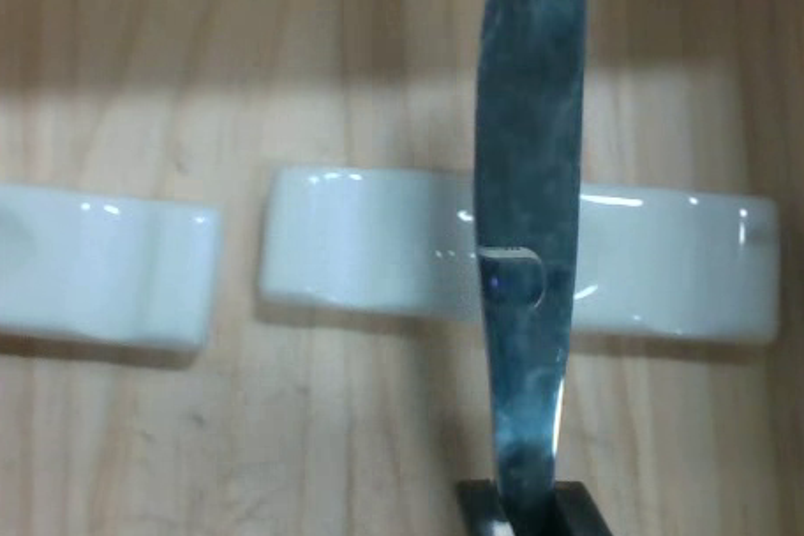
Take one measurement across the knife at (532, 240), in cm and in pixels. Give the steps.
True size: about 1.6 cm
Endpoints: (476, 238), (575, 242)
Size in the image = sqrt((575 - 476)^2 + (242 - 238)^2) = 99 px
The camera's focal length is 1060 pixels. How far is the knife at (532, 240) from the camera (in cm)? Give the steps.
Depth = focal length * true size / size in the image = 1060 * 1.6 / 99 = 17.1 cm
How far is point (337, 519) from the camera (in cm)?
23.7
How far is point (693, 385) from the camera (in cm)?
24.1
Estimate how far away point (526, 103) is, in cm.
17.4
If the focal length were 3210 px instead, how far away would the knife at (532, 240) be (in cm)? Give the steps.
Depth = focal length * true size / size in the image = 3210 * 1.6 / 99 = 51.9 cm
